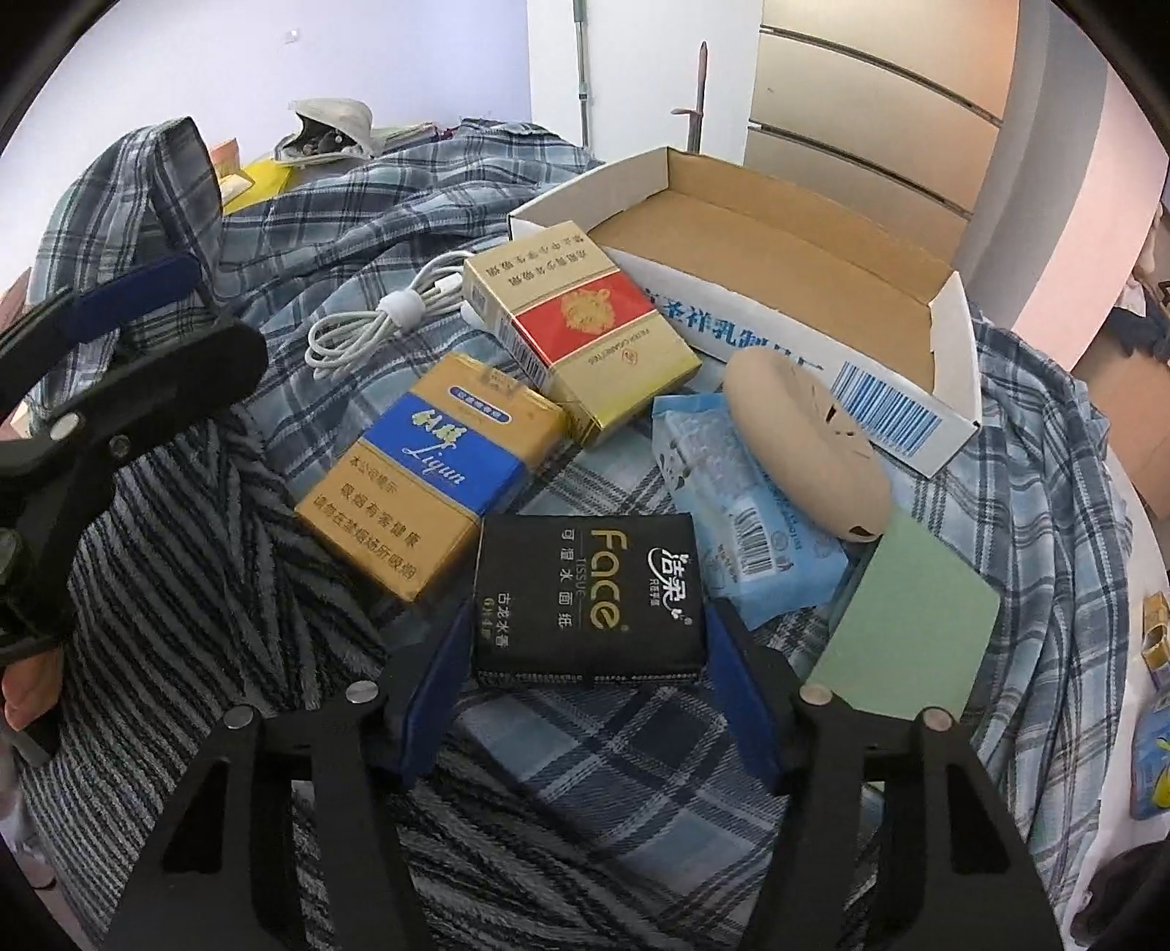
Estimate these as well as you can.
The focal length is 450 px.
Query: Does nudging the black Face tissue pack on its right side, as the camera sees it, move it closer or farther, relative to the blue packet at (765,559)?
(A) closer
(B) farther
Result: B
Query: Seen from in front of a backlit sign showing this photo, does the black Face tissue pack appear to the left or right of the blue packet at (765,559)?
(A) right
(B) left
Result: B
